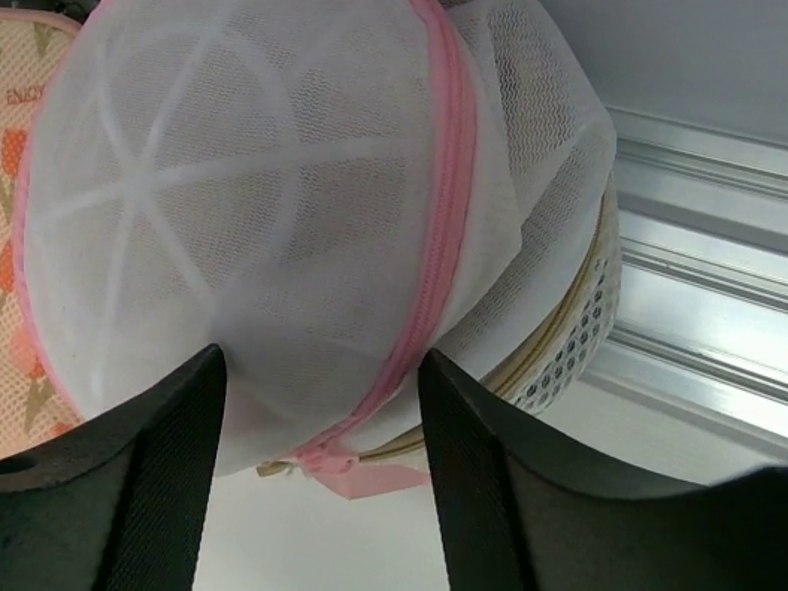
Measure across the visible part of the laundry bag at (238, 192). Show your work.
Physical size ≈ 16.4 cm
Edges: (33, 128), (565, 295)
Apparent size = √((565 − 33)² + (295 − 128)²) = 558 px
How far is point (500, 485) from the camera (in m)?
0.081
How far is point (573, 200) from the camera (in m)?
0.152
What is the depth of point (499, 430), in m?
0.091
